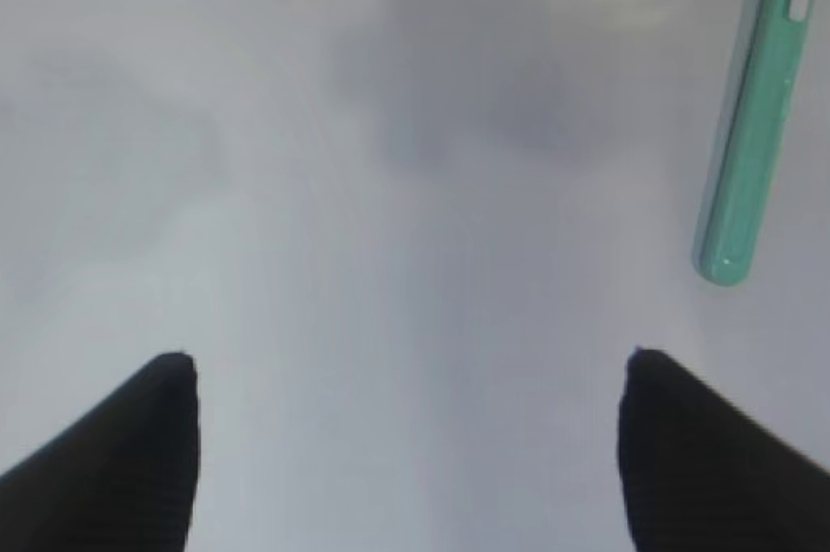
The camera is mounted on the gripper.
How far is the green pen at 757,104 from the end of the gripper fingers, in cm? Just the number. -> 20.3
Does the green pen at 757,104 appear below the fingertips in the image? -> no
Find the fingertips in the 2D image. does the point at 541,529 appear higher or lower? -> lower
